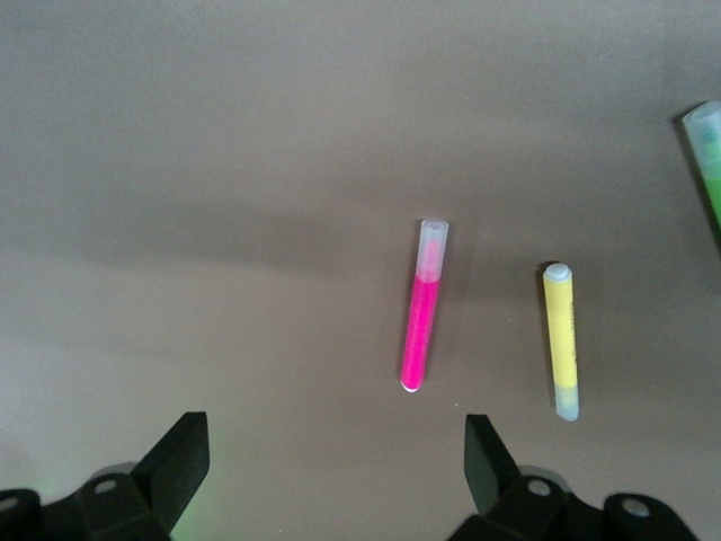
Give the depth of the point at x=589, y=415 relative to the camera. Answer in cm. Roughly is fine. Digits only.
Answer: 33
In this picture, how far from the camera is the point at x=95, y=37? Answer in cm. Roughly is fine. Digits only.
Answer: 21
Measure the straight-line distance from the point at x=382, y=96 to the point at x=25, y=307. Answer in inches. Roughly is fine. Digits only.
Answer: 12
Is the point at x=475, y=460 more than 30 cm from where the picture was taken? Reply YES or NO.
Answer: NO.
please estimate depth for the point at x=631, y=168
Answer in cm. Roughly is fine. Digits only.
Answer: 23
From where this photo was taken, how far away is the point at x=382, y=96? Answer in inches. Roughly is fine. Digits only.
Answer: 9
